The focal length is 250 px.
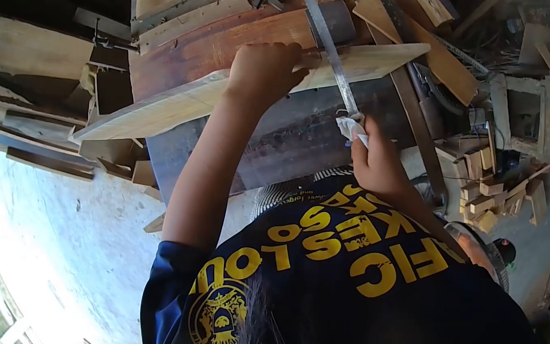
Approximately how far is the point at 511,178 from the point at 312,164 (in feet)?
5.738

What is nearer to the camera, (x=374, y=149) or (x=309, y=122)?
(x=374, y=149)

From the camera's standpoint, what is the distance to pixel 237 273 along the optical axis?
0.219 meters

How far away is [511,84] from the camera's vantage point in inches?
36.48

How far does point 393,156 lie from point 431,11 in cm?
47.5

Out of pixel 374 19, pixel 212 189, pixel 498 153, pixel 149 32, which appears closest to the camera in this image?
pixel 212 189

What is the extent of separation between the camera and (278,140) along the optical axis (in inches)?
23.50

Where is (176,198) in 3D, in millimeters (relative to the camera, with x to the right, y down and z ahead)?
(-119, 32, 281)

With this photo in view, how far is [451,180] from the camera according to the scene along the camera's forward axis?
51.44 inches

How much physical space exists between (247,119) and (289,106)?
0.322m

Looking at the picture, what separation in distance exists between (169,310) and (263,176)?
16.91 inches

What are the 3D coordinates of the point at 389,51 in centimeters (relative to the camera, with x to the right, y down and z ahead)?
(17.1, -18.8, 32.2)

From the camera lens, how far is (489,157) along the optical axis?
1.148 metres

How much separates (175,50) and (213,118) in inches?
17.09

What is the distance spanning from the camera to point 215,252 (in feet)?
0.872

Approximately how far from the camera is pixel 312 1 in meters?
0.280

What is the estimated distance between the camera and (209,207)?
29.0 centimetres

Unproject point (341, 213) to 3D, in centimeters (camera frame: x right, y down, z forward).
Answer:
(7.1, 4.6, 25.8)

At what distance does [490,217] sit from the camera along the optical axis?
1107 millimetres

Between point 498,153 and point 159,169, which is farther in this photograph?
point 498,153

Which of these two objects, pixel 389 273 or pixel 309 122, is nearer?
pixel 389 273

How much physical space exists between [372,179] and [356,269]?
0.444 feet

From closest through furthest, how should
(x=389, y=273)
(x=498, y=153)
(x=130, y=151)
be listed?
(x=389, y=273), (x=130, y=151), (x=498, y=153)
